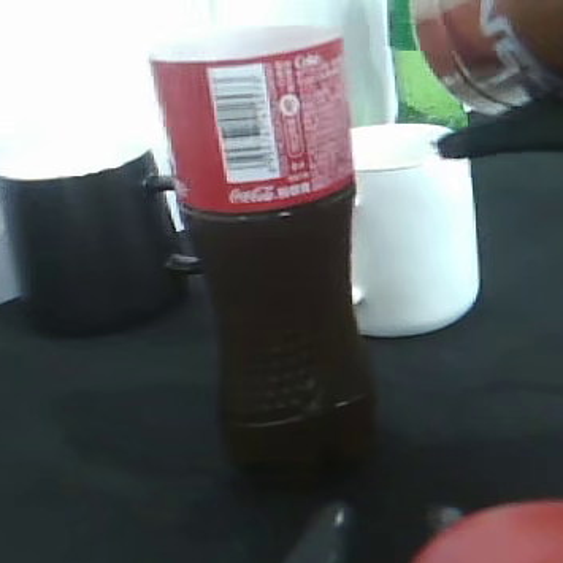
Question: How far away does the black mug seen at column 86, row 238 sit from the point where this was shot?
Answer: ~391 mm.

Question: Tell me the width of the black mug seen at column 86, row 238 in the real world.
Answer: ~80 mm.

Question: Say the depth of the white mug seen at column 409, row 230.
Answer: ~356 mm.

